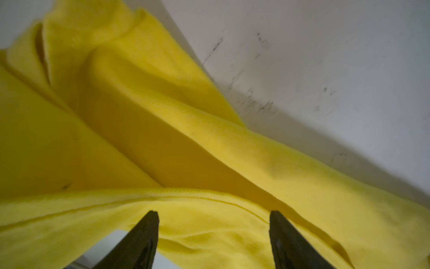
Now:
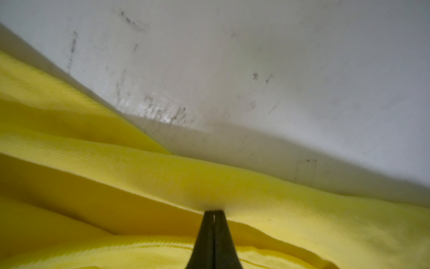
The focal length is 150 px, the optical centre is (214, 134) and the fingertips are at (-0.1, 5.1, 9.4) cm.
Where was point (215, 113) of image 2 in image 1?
[291, 109]
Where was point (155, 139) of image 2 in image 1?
[244, 120]
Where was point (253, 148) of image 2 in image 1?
[308, 139]
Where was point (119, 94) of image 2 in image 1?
[231, 85]
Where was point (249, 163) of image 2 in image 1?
[302, 151]
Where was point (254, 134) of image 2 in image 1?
[311, 129]
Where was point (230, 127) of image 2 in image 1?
[297, 121]
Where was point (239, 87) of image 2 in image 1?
[313, 94]
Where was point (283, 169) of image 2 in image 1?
[323, 158]
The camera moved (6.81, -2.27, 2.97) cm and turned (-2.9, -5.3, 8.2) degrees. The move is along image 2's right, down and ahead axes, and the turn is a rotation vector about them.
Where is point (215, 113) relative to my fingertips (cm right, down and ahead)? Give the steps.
Match in image 1: (291, 109)
Lens distortion: small
With the camera's turn undone = (291, 109) rotated by (2.9, 5.3, -8.2) degrees = (305, 87)
Parallax in x = 305 - 215 = 90 px
Pixels from centre = 305 - 214 = 91 px
Depth = (focal length * move right - pixels from centre * move ahead) / parallax = (150 * 6.81 - 91 * 2.97) / 90 = (1021.5 - 270.27) / 90 = 751.23 / 90 = 8.3 cm
Right of the camera = (x - centre x) * depth / focal length = (215 - 214) * 8.3 / 150 = 0.1 cm
Down from the camera = (y - centre y) * depth / focal length = (113 - 134) * 8.3 / 150 = -1.2 cm
Offset = (right, down, depth) - fingertips = (0.1, -1.2, 8.3) - (-0.1, 5.1, 9.4) = (0.2, -6.3, -1.1) cm
Between the fingers? no
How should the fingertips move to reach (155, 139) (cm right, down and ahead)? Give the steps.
Match in image 1: (244, 120)
Lens distortion: small
With the camera's turn undone = (244, 120) rotated by (2.9, 5.3, -8.2) degrees = (256, 107)
Parallax in x = 256 - 155 = 101 px
Pixels from centre = 256 - 214 = 42 px
Depth = (focal length * move right - pixels from centre * move ahead) / parallax = (150 * 6.81 - 42 * 2.97) / 101 = (1021.5 - 124.74) / 101 = 896.76 / 101 = 8.9 cm
Right of the camera = (x - centre x) * depth / focal length = (155 - 214) * 8.9 / 150 = -3.5 cm
Down from the camera = (y - centre y) * depth / focal length = (139 - 134) * 8.9 / 150 = 0.3 cm
Offset = (right, down, depth) - fingertips = (-3.5, 0.3, 8.9) - (-0.1, 5.1, 9.4) = (-3.4, -4.8, -0.5) cm
Between the fingers? no
